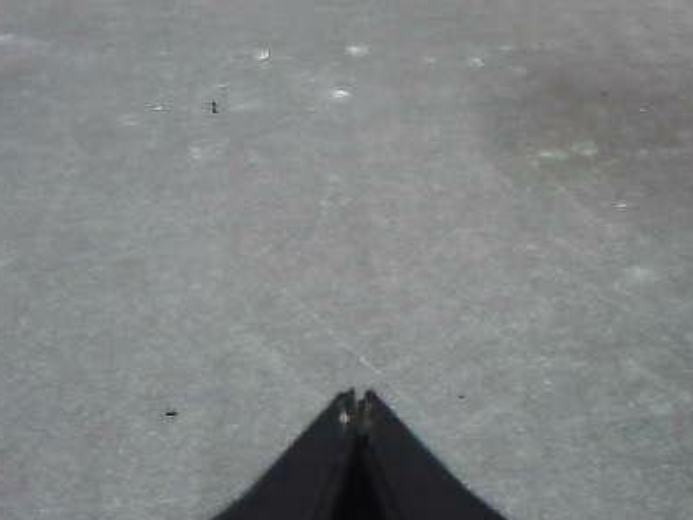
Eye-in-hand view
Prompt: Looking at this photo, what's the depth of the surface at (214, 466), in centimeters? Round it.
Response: 26

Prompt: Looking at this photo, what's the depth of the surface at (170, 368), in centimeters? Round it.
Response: 29

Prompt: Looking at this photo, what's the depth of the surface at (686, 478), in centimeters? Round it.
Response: 25

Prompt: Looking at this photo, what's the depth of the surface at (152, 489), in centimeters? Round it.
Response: 25

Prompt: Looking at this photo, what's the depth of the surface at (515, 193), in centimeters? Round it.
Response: 39

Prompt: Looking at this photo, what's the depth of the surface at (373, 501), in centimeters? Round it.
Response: 10

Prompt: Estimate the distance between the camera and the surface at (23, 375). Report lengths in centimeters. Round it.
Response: 29

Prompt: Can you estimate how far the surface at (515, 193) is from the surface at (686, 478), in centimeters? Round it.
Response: 17

